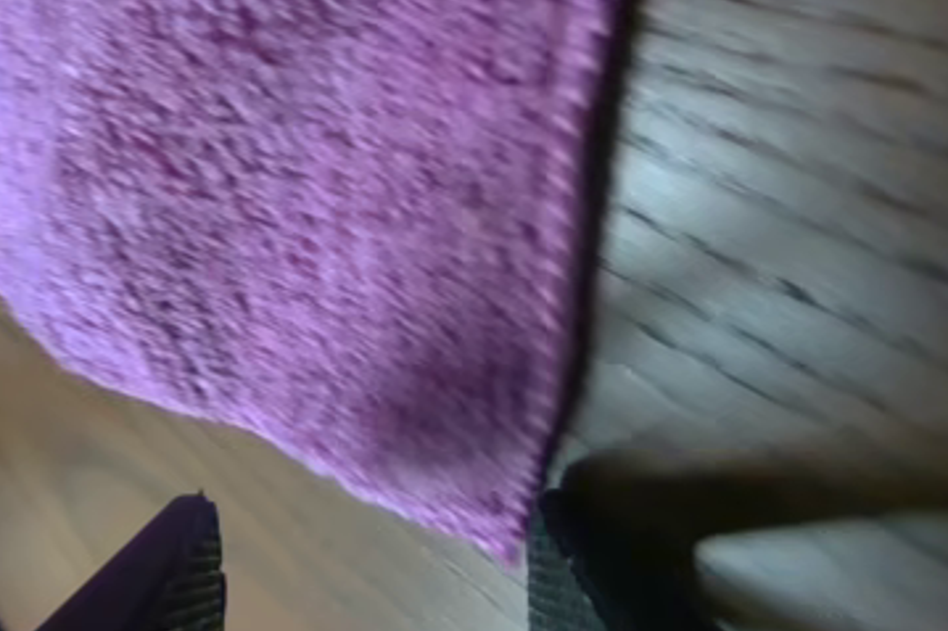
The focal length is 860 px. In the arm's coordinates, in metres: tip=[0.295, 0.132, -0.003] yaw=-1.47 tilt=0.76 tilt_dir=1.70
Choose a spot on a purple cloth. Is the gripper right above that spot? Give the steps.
Purple cloth: at (170, 22)
Where the gripper would land: (442, 500)
Offset right in the image ≈ -0.047 m
Offset up in the image ≈ 0.051 m
Image right, in the arm's axes = (cos(yaw), sin(yaw)) = (cos(-1.47), sin(-1.47)) = (0.101, -0.995)
Image up, in the arm's axes = (-sin(yaw), cos(yaw)) = (0.995, 0.101)
Move = offset right * image right + offset up * image up = -0.047 * (0.101, -0.995) + 0.051 * (0.995, 0.101) = (0.046, 0.052) m
Target = tip + move = (0.295, 0.132) + (0.046, 0.052) = (0.341, 0.184) m
Length of the move = sqrt(0.046^2 + 0.052^2) = 0.069 m
Lined up (within 0.02 m)? 0.069 >= 0.02, so no
